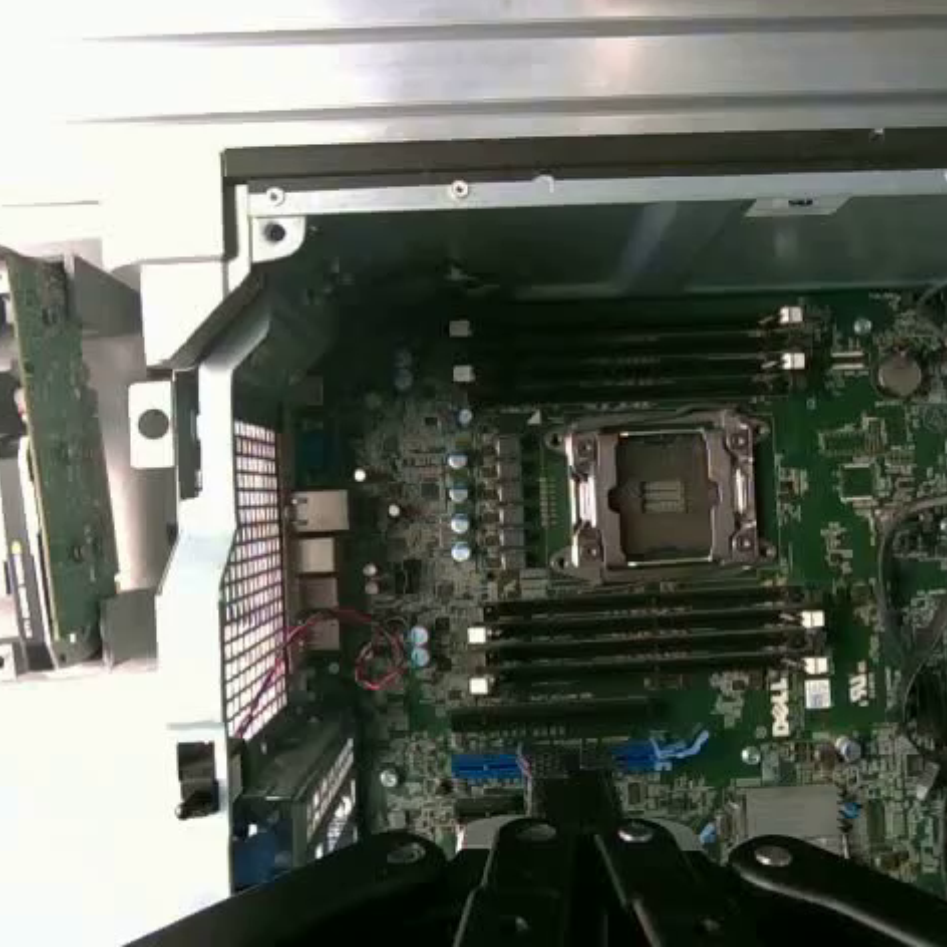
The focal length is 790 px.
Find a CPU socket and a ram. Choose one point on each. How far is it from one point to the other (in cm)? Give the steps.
CPU socket: pixel (663, 496), depth ~ 36.2 cm
Ram: pixel (61, 468), depth ~ 31.2 cm
Difference across the image ~ 24.8 cm
Depth difference = 36.2 - 31.2 = 5.0 cm
Total distance = sqrt(difference across the image**2 + depth difference**2) = sqrt(24.8**2 + 5.0**2) = 25.3 cm
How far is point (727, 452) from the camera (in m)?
0.36
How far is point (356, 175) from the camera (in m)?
0.21
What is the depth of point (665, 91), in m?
0.39
